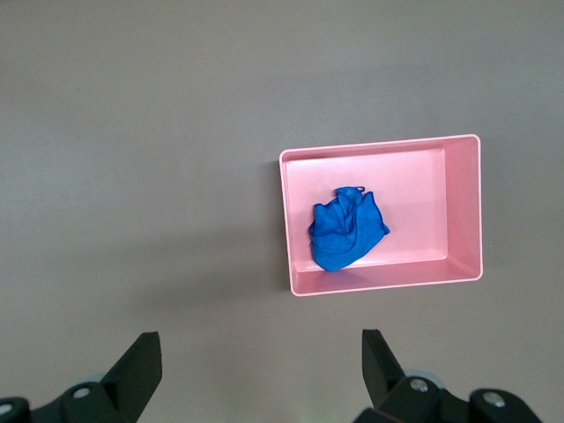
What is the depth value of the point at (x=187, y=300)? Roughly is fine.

67cm

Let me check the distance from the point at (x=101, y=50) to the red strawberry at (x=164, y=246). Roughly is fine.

I don't see any red strawberry in this image.

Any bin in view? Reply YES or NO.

YES

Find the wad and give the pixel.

(x=346, y=227)

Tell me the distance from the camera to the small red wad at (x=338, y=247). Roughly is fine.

I'd need a view that shows the small red wad, and this one doesn't.

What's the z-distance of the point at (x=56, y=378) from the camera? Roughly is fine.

69cm

